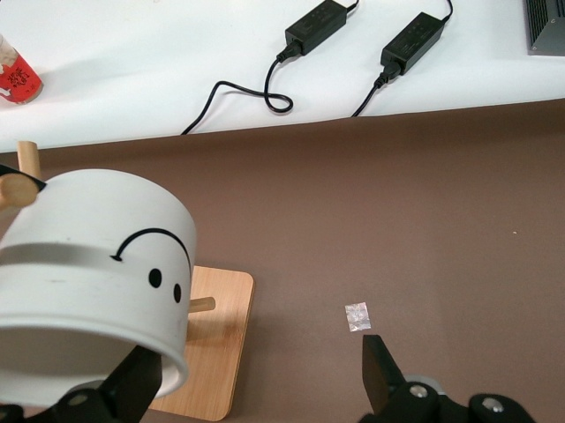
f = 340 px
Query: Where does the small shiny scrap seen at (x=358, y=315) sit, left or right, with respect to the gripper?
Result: Right.
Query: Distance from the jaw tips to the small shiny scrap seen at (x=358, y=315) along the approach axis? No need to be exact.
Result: 9 inches.
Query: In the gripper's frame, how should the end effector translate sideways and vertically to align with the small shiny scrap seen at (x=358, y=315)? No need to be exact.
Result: Right: 4 inches / down: 3 inches.
